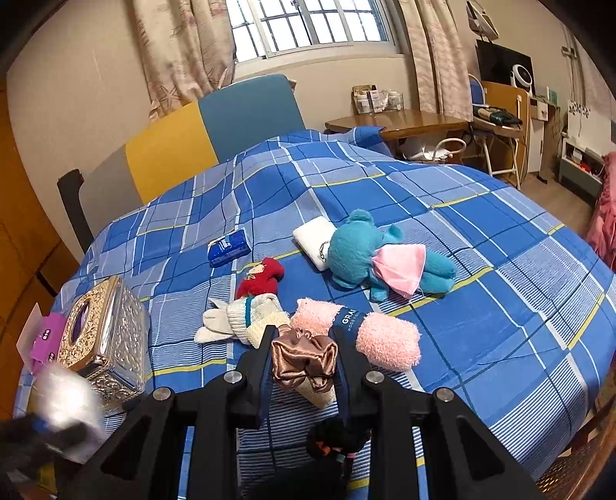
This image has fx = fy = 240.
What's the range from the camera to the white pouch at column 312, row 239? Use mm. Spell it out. three hundred forty-two millimetres
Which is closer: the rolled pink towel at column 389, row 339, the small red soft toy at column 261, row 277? the rolled pink towel
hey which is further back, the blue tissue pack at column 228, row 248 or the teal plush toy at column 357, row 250 the blue tissue pack
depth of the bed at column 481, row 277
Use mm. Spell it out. two hundred thirty-two millimetres
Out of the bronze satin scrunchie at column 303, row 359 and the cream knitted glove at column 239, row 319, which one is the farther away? the cream knitted glove
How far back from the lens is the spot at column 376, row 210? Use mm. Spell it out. three hundred eighty-five millimetres
